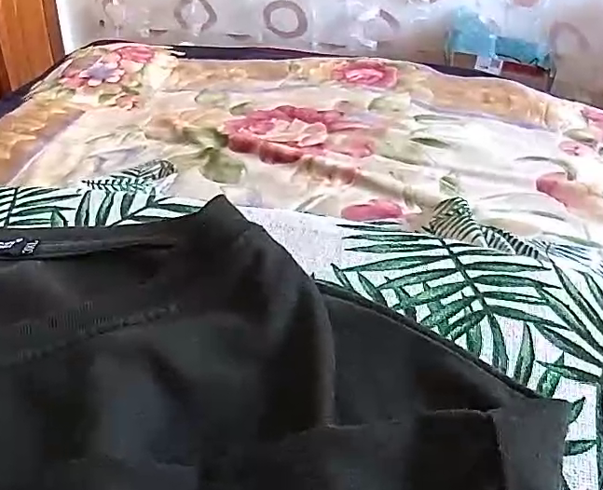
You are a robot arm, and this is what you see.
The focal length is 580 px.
Operator: What's nearer the camera in this picture, the surface at 49,199 or the black T-shirt near 42,408? Answer in JSON.
Robot: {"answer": "black T-shirt near 42,408"}
Operator: I'd like to know the distance between the black T-shirt near 42,408 and the surface at 280,25. (Unit: feet) Answer in JSON.
Robot: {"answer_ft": 6.3}
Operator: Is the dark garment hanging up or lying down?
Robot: The dark garment is lying down on the bed.
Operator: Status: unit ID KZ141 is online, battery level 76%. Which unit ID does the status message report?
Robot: KZ141
Operator: How far away from the viewer does the surface at 24,234 sit in feet? Answer in JSON.
Robot: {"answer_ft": 0.8}
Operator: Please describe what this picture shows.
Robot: The picture shows a dark garment lying on a bed covered with a palm-leaf patterned fabric and a floral blanket, with a patterned wall or curtain behind it.
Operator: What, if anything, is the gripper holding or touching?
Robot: No gripper is visible in the photo, so nothing can be seen being held or touched by one.
